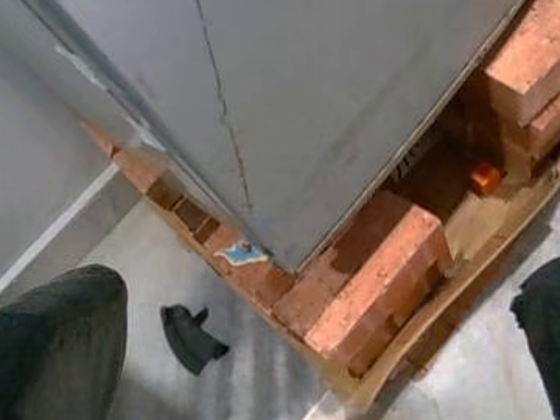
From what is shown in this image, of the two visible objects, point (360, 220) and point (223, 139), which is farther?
point (360, 220)

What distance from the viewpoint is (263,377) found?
2.667 ft

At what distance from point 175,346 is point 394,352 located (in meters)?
0.328

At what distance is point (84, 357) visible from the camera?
82 millimetres

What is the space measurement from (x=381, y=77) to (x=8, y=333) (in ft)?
1.723

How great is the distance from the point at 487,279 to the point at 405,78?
301 mm

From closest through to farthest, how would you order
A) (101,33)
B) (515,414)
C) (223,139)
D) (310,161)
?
1. (101,33)
2. (223,139)
3. (310,161)
4. (515,414)

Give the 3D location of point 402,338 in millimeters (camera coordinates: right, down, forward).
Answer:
(144, 151, 729)

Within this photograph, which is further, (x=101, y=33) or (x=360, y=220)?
(x=360, y=220)

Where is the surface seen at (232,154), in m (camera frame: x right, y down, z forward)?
(-0.036, -0.042, 0.486)

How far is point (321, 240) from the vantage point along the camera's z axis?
622 millimetres

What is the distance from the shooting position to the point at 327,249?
28.38 inches

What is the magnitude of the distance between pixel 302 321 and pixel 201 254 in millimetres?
271

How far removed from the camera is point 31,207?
948mm

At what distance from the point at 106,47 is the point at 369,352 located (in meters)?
0.485

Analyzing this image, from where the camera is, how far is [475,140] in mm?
808

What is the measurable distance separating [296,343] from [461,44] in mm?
402

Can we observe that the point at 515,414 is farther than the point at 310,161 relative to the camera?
Yes

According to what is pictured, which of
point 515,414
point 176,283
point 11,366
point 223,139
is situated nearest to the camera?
point 11,366

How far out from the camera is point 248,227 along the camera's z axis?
553 mm

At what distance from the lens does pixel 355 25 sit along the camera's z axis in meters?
0.509

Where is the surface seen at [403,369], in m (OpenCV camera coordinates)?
(0.150, 0.193, 0.747)

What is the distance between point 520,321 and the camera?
4.11 inches
